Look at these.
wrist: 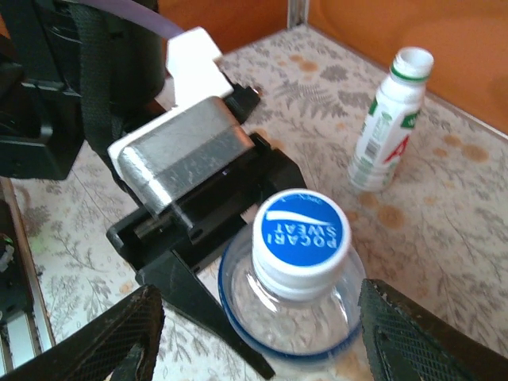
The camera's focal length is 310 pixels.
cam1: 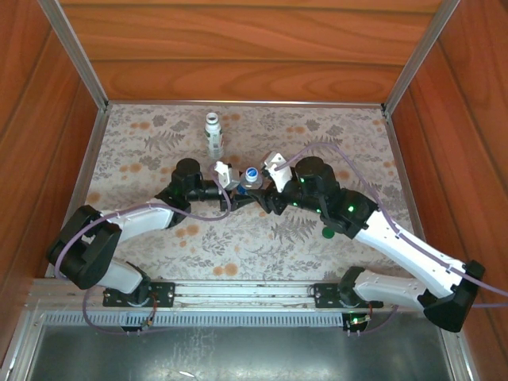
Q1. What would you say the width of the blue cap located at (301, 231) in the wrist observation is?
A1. Around 2.7 centimeters, I'd say.

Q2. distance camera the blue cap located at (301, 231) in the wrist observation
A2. Close to 8.8 centimeters.

